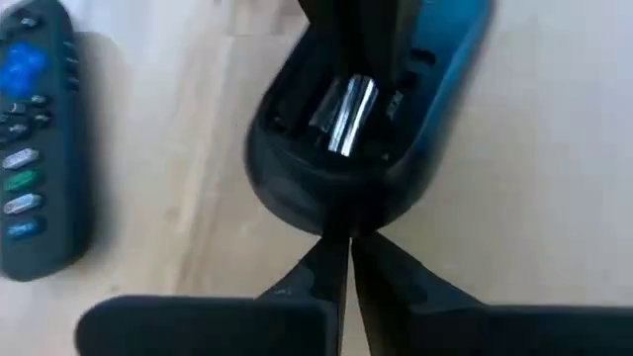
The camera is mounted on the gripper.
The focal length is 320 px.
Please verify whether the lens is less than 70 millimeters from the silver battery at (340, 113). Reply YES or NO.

NO

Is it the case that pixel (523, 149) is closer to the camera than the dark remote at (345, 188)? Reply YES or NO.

NO

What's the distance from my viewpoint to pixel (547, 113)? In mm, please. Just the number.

116

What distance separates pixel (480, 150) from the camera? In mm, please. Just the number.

118

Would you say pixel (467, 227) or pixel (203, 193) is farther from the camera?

pixel (203, 193)

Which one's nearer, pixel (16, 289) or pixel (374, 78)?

pixel (374, 78)

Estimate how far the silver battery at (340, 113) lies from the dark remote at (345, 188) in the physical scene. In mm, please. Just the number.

22

